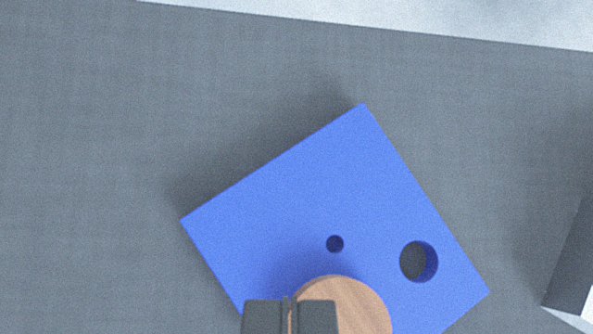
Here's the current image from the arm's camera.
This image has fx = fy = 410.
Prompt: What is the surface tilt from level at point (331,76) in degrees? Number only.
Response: 0

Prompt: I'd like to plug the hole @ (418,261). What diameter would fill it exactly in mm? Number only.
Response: 22

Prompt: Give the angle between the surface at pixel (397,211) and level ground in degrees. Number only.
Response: 0

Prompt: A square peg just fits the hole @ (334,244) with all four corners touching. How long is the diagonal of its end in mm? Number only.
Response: 9

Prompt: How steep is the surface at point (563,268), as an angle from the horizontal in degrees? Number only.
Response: 90

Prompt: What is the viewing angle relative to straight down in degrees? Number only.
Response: 12

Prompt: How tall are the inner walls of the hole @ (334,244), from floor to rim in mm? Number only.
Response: 12

